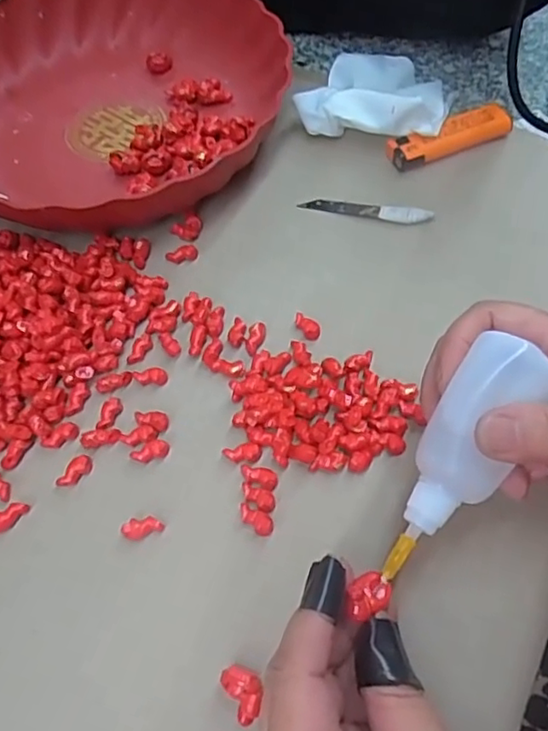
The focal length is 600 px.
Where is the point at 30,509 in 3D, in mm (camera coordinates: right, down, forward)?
(-115, 68, 290)

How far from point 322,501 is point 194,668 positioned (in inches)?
3.47

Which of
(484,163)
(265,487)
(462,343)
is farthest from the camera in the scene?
(484,163)

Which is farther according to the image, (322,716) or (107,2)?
(107,2)

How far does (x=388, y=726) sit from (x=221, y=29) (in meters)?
0.46

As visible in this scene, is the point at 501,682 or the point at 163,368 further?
the point at 163,368

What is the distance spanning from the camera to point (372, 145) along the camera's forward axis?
0.40 m

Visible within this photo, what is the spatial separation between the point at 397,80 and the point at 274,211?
0.15 metres

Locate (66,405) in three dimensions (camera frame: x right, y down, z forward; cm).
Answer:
(-10.6, 2.0, 31.3)

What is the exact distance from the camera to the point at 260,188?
1.271 feet

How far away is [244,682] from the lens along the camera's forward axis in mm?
236

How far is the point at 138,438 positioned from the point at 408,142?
252 millimetres

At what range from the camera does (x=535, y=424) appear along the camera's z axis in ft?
0.69

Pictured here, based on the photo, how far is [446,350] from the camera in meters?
0.24

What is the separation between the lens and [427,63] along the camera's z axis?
17.86 inches

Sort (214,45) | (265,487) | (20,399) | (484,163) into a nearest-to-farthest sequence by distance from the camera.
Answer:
(265,487) < (20,399) < (484,163) < (214,45)

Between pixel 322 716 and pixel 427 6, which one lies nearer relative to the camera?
pixel 322 716

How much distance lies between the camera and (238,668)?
242 millimetres

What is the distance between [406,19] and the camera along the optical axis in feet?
1.44

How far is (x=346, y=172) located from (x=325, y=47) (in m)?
0.15

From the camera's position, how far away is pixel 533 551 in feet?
0.87

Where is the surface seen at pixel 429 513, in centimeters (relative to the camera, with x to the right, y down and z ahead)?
(5.8, 5.5, 22.4)

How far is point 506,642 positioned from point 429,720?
7.5 centimetres
